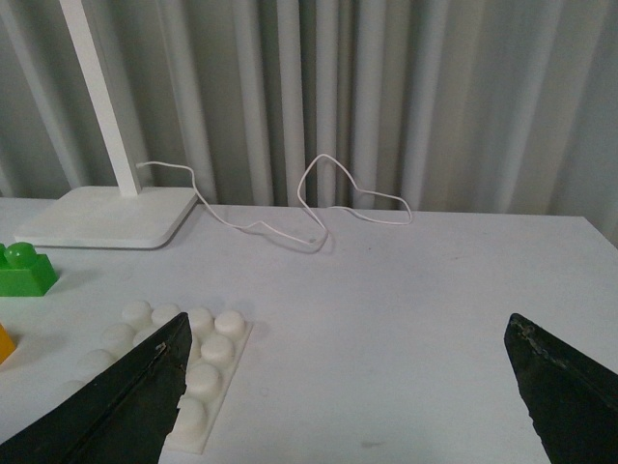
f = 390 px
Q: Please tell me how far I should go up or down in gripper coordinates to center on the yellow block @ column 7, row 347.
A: Down by 19.1 cm.
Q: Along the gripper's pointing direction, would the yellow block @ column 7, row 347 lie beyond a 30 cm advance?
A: No.
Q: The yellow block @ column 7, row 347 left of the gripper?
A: Yes.
